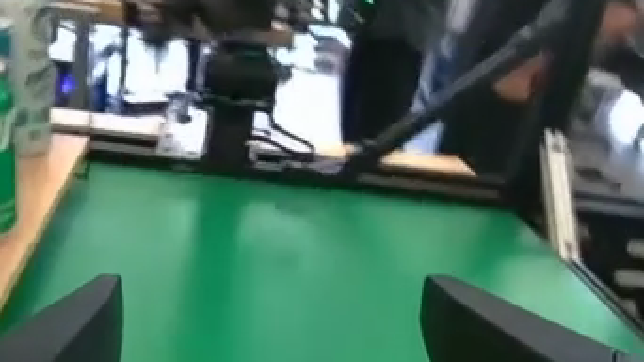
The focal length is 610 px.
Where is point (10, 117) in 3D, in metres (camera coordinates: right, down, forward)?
(-0.207, -0.043, 0.379)

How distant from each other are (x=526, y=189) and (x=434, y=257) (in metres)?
0.219

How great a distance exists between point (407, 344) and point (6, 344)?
43.4 centimetres

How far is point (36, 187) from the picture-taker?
0.500 metres

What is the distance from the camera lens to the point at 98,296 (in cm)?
9.0

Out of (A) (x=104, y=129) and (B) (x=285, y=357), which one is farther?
(A) (x=104, y=129)

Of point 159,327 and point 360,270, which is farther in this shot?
point 360,270

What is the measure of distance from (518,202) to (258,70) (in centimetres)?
39.4

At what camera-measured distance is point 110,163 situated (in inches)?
27.23

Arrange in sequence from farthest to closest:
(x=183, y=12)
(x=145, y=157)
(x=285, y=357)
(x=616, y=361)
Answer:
(x=145, y=157) > (x=183, y=12) > (x=285, y=357) > (x=616, y=361)

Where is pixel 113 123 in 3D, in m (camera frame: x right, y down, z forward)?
(-0.276, -0.077, 0.777)

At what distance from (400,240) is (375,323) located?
6.54 inches

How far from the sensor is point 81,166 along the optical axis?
66.5 centimetres

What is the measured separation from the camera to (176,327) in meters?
0.438

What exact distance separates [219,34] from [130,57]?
2.346m

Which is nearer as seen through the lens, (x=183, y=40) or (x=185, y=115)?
(x=183, y=40)

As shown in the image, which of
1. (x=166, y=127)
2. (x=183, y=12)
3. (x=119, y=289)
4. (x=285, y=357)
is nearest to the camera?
(x=119, y=289)

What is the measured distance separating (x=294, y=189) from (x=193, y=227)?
170 mm

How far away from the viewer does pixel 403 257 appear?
2.020 feet

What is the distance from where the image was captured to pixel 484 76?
2.361 feet

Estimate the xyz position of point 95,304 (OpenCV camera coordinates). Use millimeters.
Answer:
(-34, 18, 86)

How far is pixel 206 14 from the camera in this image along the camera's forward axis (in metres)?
0.538

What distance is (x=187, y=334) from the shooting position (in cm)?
43.4
